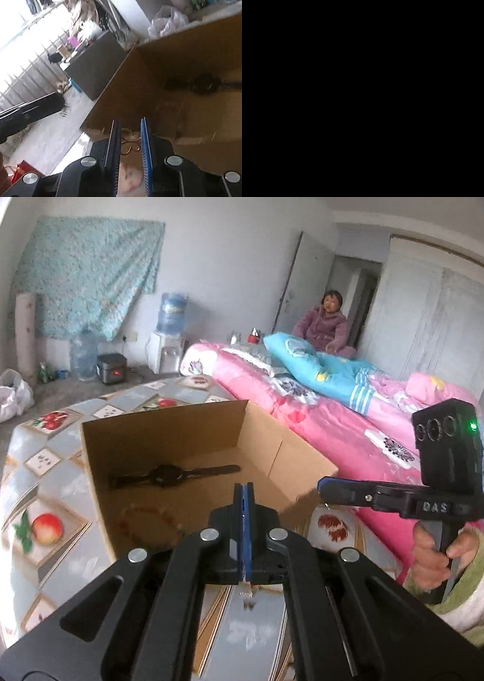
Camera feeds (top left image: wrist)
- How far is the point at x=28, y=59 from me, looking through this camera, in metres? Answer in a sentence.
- From the viewpoint of this photo, the point at x=28, y=59 is 2.341 metres away.
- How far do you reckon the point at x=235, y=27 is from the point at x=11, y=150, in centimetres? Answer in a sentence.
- The point at x=235, y=27 and the point at x=11, y=150 are 268.9 centimetres apart.
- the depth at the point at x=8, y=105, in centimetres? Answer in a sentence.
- Looking through the camera, the point at x=8, y=105 is about 218.0 centimetres away.
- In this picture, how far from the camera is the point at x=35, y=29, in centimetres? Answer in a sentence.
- The depth of the point at x=35, y=29 is 234.9 centimetres.
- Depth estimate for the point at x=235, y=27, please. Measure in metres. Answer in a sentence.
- The depth of the point at x=235, y=27 is 0.255 metres.
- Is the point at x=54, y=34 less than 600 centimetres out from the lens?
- Yes.
